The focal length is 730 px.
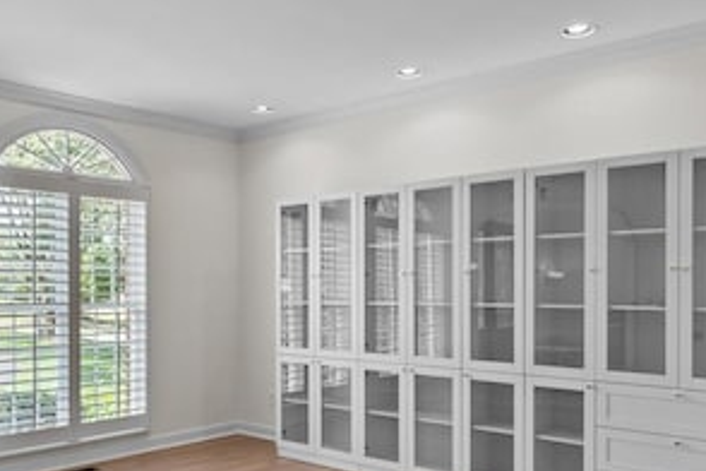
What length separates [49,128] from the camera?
498cm

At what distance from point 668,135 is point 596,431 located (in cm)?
168

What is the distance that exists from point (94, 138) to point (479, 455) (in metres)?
3.49

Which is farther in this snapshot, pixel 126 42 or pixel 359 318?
pixel 359 318

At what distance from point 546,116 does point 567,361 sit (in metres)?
1.54

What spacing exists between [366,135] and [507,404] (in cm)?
229

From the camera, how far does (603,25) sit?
4.16m

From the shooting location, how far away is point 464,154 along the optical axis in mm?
5109

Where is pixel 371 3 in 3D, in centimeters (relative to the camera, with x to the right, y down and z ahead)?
(7, -114, 374)

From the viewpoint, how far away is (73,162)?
5150 mm

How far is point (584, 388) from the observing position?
4103 mm

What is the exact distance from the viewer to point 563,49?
14.9 feet

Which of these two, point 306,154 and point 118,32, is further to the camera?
point 306,154

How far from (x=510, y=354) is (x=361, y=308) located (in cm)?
113

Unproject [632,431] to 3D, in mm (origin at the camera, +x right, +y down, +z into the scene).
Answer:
(1432, 1028, 3933)

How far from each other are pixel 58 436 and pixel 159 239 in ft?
5.63

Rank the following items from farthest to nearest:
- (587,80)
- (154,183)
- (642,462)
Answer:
(154,183), (587,80), (642,462)

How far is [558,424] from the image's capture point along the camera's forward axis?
428 centimetres

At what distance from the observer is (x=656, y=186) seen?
4.03 meters

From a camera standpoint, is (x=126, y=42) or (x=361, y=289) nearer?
(x=126, y=42)

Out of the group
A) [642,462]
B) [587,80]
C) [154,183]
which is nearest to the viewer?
[642,462]

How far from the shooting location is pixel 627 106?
14.7ft

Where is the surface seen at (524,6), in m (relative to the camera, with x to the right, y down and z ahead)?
(0.83, -1.13, 3.85)
